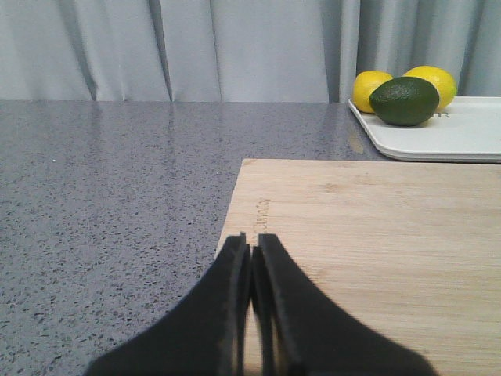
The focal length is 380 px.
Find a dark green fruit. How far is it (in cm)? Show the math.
Location: (405, 101)
Edge pixels: (394, 78), (417, 124)
Size in the image = sqrt((417 - 394)^2 + (124 - 78)^2) = 51 px
Actual size ≈ 6.7 cm
Depth = focal length * actual size / size in the image = 380 * 6.7 / 51 = 49.9 cm
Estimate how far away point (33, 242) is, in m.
0.283
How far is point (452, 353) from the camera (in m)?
0.169
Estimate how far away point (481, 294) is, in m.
0.203
